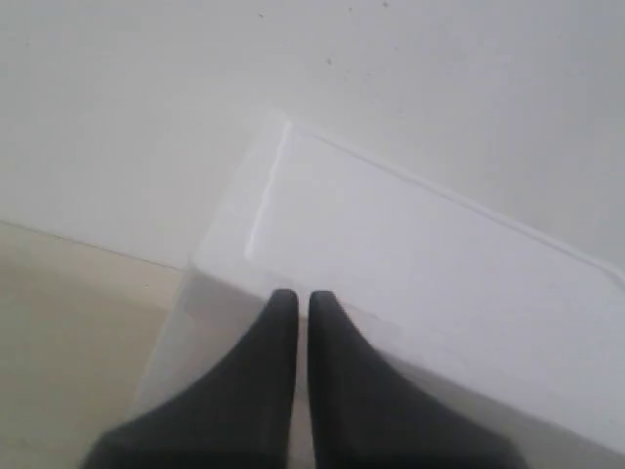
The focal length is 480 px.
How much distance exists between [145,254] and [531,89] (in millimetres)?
432

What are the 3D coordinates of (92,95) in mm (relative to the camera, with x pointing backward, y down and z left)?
(-445, -108, 201)

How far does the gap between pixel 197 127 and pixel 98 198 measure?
0.134 m

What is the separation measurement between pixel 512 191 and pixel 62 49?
452 millimetres

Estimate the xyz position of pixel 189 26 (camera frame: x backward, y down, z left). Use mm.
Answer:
(-421, -161, 105)

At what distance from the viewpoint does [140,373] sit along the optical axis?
42.2cm

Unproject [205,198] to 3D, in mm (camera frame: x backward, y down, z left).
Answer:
(-504, -15, 110)

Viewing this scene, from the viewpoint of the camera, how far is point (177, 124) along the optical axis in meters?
0.462

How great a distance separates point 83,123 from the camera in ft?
1.503

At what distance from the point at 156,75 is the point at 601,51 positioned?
40.4 centimetres

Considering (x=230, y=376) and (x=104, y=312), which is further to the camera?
(x=104, y=312)

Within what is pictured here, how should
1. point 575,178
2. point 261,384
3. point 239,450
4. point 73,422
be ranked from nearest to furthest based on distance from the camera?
point 239,450 → point 261,384 → point 73,422 → point 575,178

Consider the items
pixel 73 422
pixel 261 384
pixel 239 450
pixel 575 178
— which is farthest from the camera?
pixel 575 178

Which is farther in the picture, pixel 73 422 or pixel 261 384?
pixel 73 422

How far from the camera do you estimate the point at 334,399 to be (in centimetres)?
6.9

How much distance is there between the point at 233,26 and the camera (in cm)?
42.2

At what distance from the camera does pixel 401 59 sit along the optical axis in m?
0.439

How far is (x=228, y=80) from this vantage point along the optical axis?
17.47 inches

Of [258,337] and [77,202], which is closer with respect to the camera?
[258,337]

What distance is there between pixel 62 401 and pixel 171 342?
10.9cm

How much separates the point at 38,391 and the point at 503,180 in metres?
0.460

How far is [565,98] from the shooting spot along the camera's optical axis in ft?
1.509

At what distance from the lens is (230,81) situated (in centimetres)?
44.4
